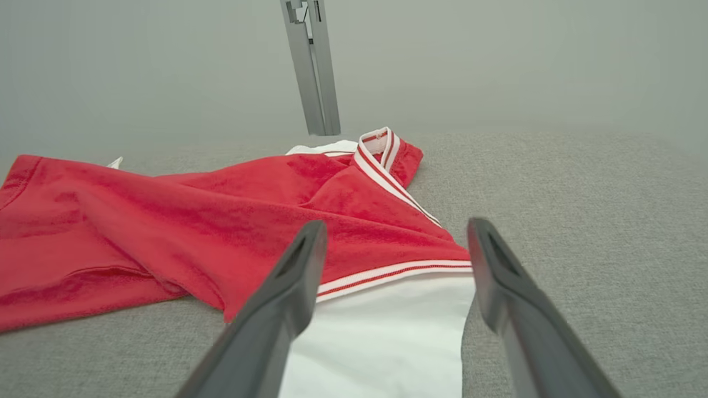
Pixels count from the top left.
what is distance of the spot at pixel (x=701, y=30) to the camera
592 mm.
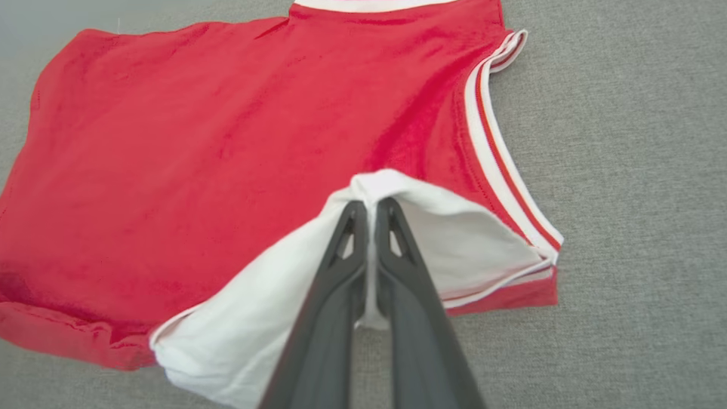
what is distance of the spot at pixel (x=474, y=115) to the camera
215 mm.
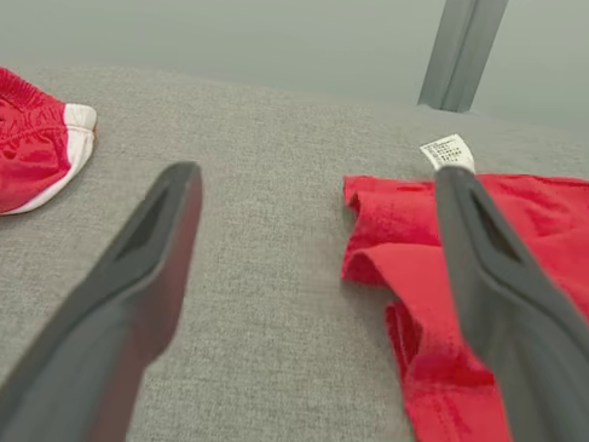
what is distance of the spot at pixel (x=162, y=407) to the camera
223 mm.
